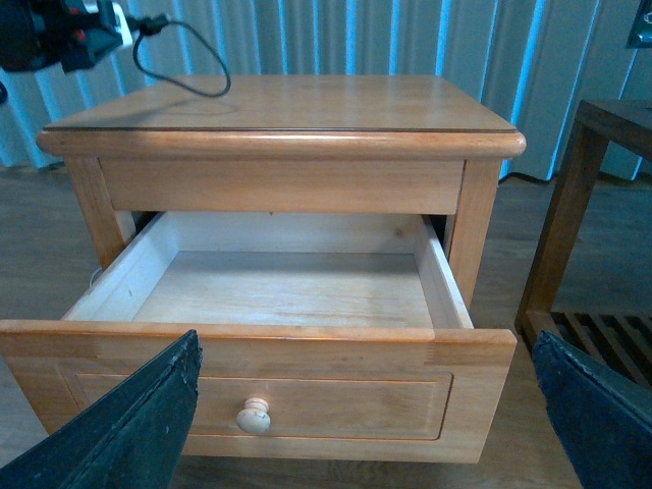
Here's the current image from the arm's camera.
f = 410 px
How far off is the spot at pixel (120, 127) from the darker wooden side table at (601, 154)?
around 27 inches
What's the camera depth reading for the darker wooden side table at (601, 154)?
around 25 inches
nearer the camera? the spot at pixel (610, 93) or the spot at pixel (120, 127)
the spot at pixel (120, 127)
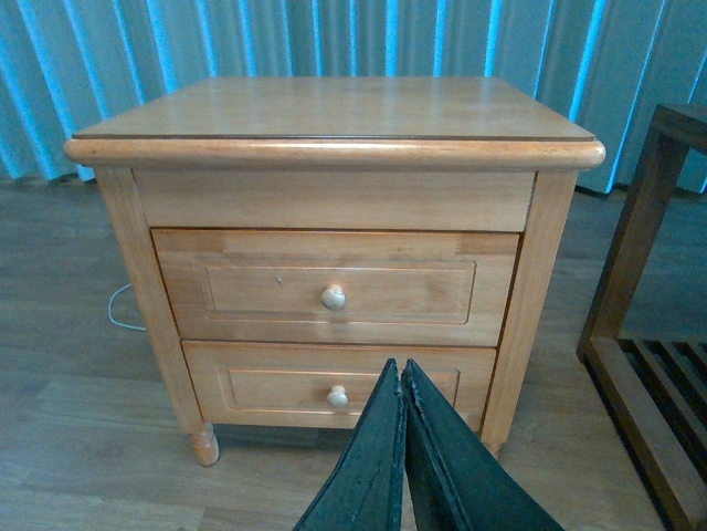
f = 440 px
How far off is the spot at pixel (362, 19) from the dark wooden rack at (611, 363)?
around 47 inches
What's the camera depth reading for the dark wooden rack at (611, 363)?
around 29 inches
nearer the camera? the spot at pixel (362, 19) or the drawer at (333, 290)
the drawer at (333, 290)
